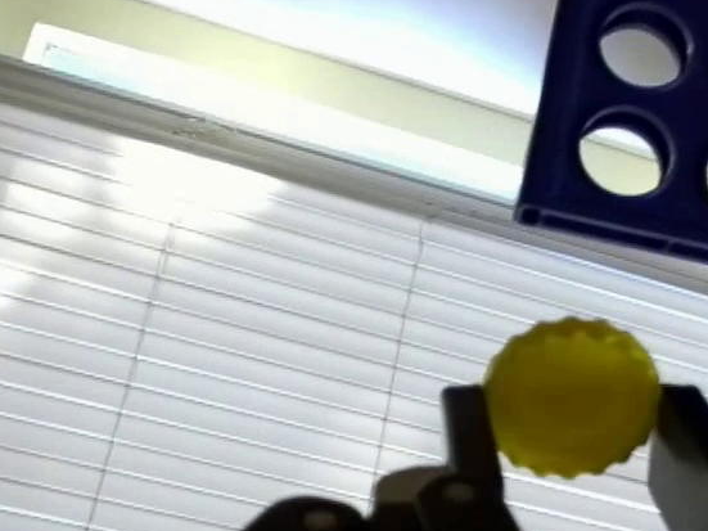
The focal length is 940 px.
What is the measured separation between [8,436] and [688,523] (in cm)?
61.7

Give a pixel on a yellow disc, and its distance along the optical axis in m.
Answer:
(572, 395), 0.155 m

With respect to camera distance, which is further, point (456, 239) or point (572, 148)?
point (456, 239)

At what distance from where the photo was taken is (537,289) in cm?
76.6

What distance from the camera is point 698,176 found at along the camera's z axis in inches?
9.88

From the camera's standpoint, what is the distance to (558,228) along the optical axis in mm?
262

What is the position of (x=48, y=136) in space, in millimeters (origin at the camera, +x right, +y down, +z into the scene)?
(-228, -96, 732)

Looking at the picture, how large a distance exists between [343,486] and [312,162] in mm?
255

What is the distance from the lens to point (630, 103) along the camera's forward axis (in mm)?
257

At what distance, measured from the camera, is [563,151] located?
0.838 ft

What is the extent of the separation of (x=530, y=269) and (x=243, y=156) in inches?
9.73

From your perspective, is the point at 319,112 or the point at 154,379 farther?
the point at 319,112

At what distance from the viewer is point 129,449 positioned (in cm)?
68.8

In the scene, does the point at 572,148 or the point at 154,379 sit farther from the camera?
the point at 154,379

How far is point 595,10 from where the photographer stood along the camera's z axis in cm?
26.7

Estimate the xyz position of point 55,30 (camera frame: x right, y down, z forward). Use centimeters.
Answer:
(-23.9, -18.9, 79.2)

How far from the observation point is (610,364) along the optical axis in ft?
0.504

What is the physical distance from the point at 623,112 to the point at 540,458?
13.0 cm
